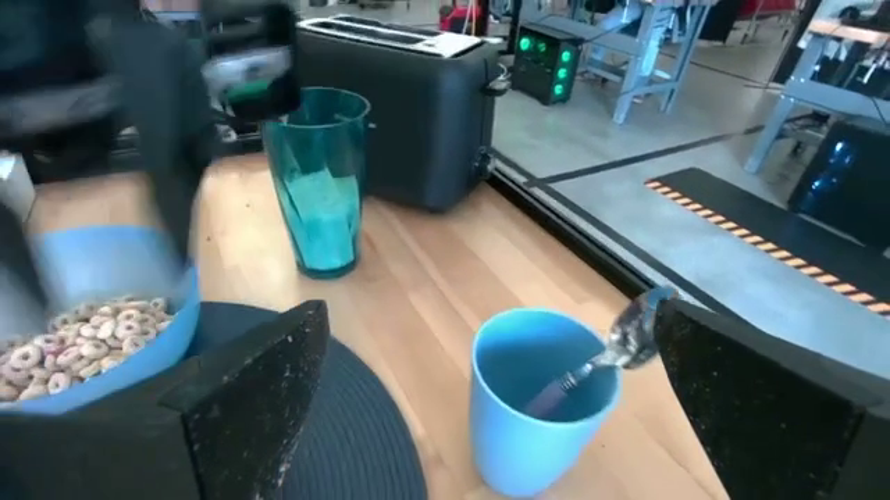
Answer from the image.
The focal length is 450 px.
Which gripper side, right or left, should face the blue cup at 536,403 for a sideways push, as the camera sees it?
right
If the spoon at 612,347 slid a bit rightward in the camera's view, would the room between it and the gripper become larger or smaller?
larger
